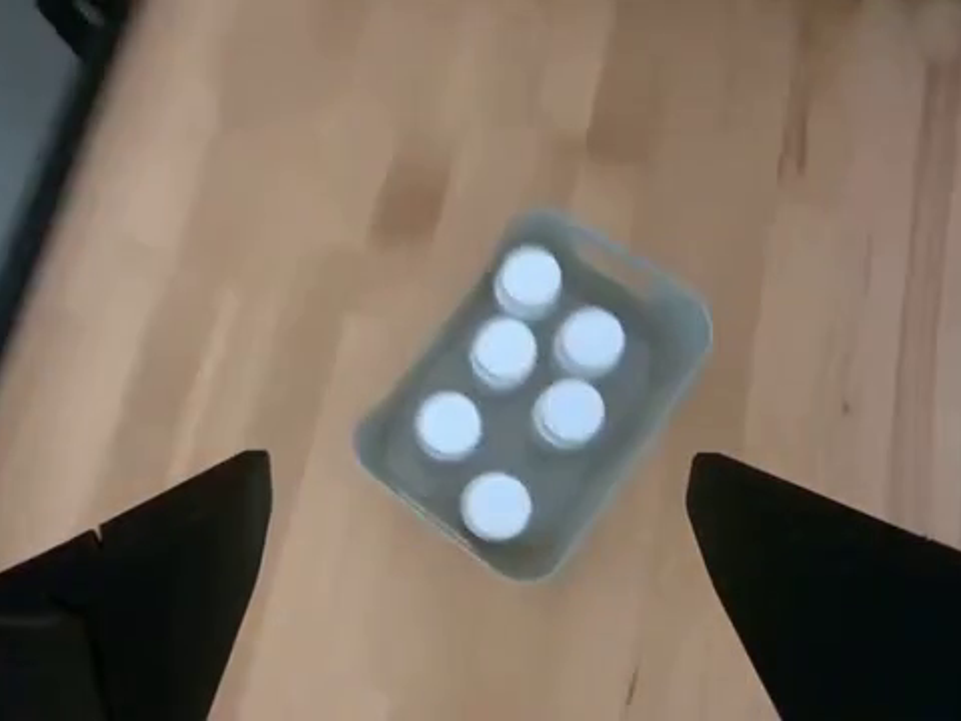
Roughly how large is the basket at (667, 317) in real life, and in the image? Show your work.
Real size ≈ 21.6 cm
Opposite edges: (438, 524), (639, 257)
Size in the image = sqrt((639 - 438)^2 + (524 - 257)^2) = 334 px
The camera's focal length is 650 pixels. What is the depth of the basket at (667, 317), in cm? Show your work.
Distance = focal length * real size / size in the image = 650 * 21.6 / 334 = 42.0 cm
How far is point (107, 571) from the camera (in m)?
0.066
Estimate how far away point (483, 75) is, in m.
0.515
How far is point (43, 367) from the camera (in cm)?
47.9
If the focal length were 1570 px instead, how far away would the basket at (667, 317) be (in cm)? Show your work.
Distance = focal length * real size / size in the image = 1570 * 21.6 / 334 = 101.5 cm
